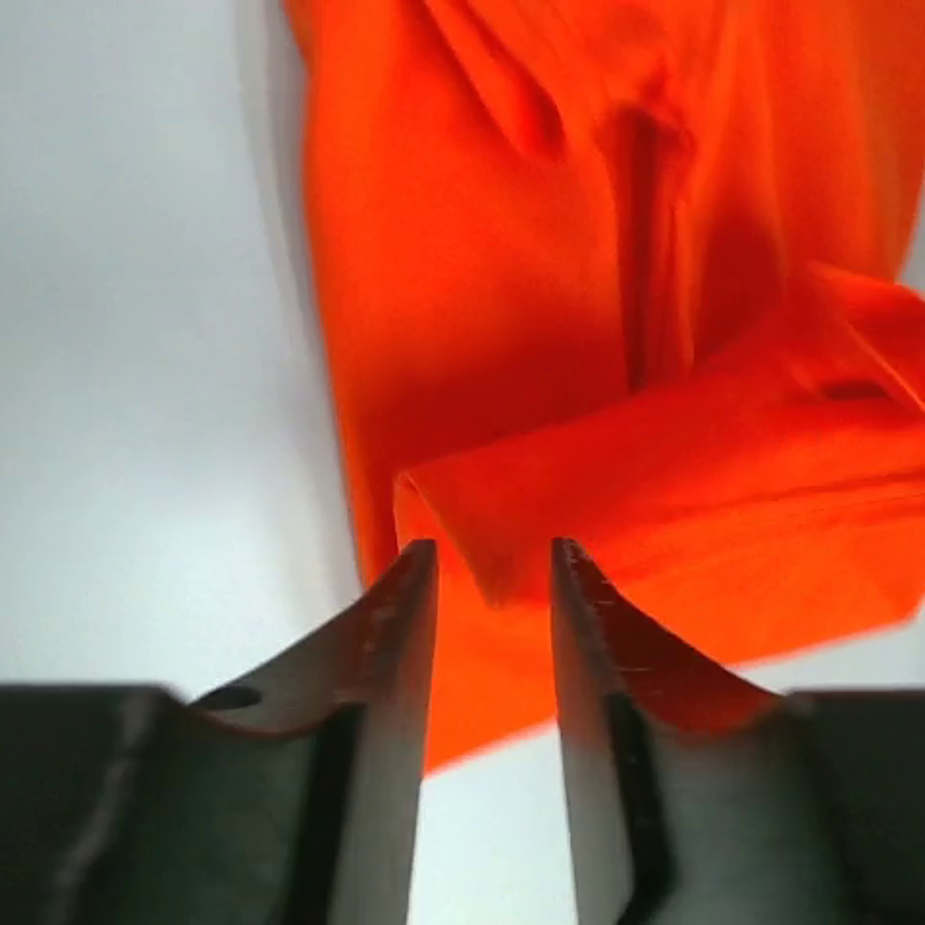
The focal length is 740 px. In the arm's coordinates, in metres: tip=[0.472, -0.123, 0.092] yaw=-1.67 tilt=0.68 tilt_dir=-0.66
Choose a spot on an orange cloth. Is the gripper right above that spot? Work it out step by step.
Orange cloth: pixel (611, 226)
Spot straight below the gripper: (429, 485)
Error right in the image ~ 0.064 m
Error up in the image ~ 0.059 m
Image right, in the arm's axes = (cos(yaw), sin(yaw)) = (cos(-1.67), sin(-1.67)) = (-0.099, -0.995)
Image up, in the arm's axes = (-sin(yaw), cos(yaw)) = (0.995, -0.099)
Move = error right * image right + error up * image up = 0.064 * (-0.099, -0.995) + 0.059 * (0.995, -0.099) = (0.052, -0.070) m
Target = tip + move = (0.472, -0.123) + (0.052, -0.070) = (0.524, -0.193) m
Distance to move = sqrt(0.052**2 + (-0.070)**2) = 0.087 m
Lined up (within 0.02 m)? 0.087 >= 0.02, so no
